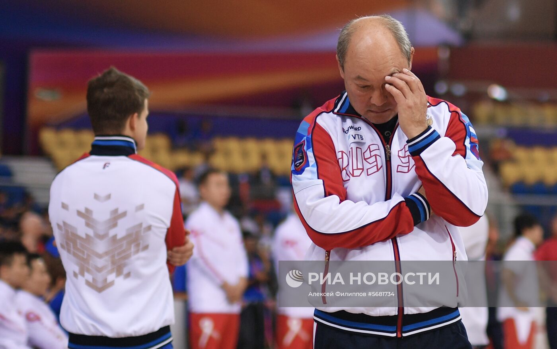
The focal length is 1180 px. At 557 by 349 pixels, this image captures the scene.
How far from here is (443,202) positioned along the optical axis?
11.3 ft

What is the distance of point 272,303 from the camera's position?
15000mm

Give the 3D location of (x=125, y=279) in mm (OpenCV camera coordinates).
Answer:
(-613, 417, 4711)

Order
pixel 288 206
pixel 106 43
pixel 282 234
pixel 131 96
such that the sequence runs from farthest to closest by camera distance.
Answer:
pixel 106 43 → pixel 288 206 → pixel 282 234 → pixel 131 96

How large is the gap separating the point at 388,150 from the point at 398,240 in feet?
1.02

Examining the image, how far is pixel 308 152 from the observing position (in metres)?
3.85

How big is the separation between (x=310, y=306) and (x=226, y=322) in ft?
24.7

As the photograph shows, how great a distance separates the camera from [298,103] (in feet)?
113

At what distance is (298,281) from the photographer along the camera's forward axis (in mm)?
4176

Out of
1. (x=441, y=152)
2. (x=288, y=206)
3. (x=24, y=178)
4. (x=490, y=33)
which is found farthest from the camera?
(x=490, y=33)

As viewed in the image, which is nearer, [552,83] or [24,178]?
[24,178]

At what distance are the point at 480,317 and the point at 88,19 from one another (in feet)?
80.1

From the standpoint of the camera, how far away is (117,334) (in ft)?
15.2

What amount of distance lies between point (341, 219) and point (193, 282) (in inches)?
323

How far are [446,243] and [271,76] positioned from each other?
104ft

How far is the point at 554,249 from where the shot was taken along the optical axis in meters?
12.4

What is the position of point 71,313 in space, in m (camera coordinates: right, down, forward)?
(-0.84, 0.56, 4.76)

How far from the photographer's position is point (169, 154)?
93.7 feet

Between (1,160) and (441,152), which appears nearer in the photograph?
(441,152)

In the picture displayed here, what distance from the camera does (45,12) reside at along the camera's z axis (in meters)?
30.7

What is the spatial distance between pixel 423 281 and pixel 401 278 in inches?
2.7

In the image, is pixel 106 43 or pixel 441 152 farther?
pixel 106 43

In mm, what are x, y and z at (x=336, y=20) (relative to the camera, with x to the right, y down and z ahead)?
(1716, -4526, 34719)
